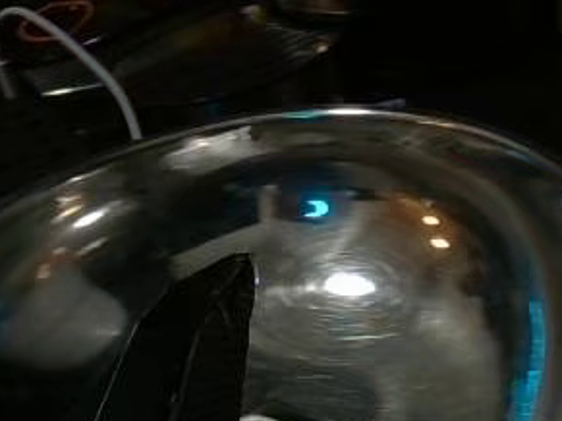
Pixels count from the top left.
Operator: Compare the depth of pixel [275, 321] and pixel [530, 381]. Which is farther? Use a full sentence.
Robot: Between pixel [275, 321] and pixel [530, 381], the one lying at greater depth is pixel [275, 321].
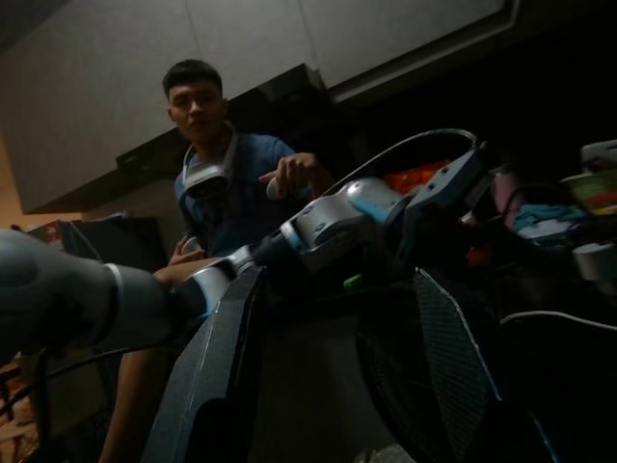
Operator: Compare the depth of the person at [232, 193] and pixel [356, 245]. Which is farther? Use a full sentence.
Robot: Between the person at [232, 193] and pixel [356, 245], the one lying at greater depth is the person at [232, 193].
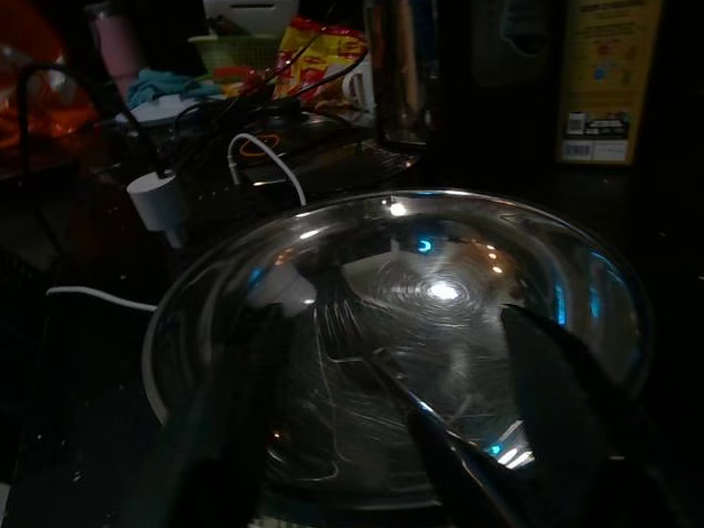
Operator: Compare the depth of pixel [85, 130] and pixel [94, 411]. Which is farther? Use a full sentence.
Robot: Between pixel [85, 130] and pixel [94, 411], the one lying at greater depth is pixel [85, 130].
